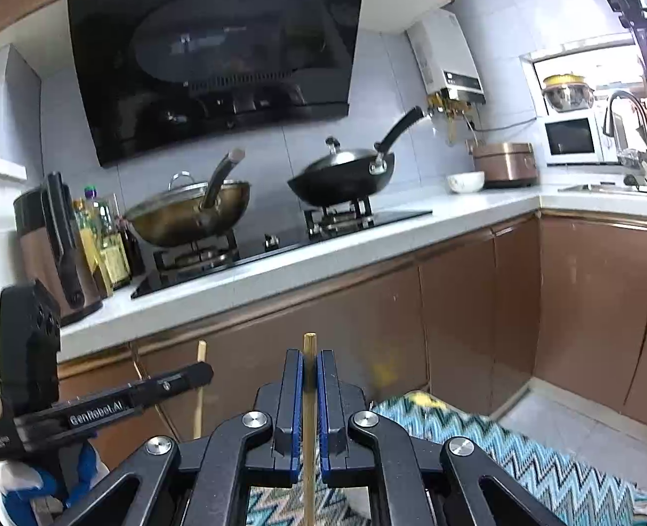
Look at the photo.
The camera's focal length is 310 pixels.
* **the surface at (485, 57) depth (mm):** 1238
* **the black wok distance from lens (mm):** 751
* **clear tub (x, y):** not in the image
* **pixel of the zigzag-patterned mat:** (526, 459)
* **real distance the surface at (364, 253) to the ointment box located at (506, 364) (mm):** not visible
* **distance from camera to the white counter located at (352, 249) (mm):** 545
* **the lidded pan located at (187, 212) range from camera (mm):** 591
